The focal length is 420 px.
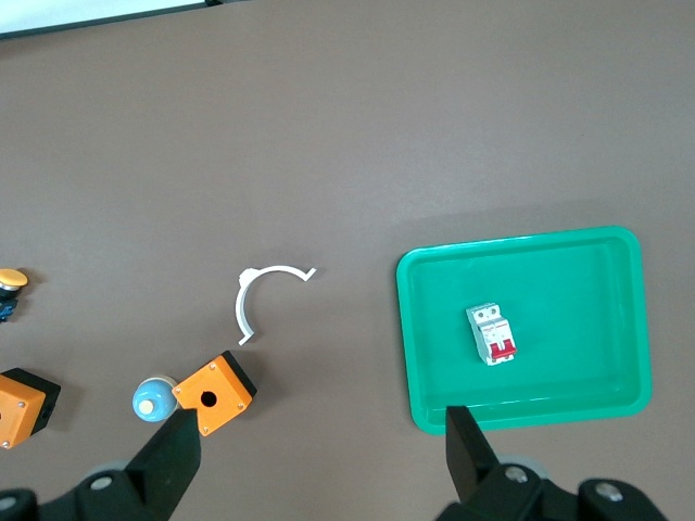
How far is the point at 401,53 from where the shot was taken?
58.6 cm

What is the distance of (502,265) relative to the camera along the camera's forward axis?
23.52 inches

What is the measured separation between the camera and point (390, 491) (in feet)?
2.035

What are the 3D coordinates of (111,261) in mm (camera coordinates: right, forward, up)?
(-352, 615, 2)

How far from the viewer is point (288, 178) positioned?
0.600 metres

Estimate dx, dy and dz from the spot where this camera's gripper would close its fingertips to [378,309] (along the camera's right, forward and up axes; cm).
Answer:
(5.2, 44.3, -0.9)

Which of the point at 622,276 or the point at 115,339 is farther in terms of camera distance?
the point at 115,339

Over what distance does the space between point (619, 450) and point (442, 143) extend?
51.5 centimetres

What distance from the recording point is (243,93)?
0.596 metres

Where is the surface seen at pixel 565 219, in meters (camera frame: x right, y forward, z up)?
(0.304, 0.591, 0.060)

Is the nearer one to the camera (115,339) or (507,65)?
(507,65)

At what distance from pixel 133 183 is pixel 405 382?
19.32 inches

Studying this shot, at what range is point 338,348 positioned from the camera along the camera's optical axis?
2.006 ft

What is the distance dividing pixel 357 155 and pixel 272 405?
15.13 inches

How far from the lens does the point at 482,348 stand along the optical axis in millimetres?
563

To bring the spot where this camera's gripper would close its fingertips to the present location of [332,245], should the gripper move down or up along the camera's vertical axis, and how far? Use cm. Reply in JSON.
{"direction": "up", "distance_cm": 8.3}

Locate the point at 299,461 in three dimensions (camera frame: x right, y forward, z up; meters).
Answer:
(-0.076, 0.622, -0.297)

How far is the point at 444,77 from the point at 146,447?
0.592m

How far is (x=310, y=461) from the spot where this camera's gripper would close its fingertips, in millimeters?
518

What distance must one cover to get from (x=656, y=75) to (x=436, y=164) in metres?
0.327

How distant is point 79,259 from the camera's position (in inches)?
24.26

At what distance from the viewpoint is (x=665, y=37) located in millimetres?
574

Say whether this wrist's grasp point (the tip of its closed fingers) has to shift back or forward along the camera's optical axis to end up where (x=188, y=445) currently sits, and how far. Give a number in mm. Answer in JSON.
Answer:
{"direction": "back", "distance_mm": 24}

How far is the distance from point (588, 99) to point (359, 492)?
25.76 inches
